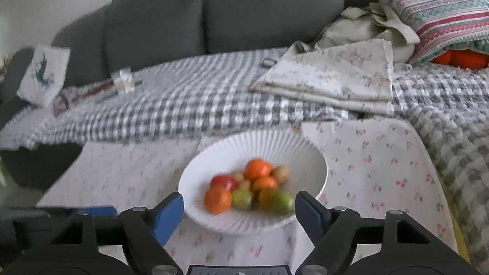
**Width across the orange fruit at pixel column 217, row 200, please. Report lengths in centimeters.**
3.8 centimetres

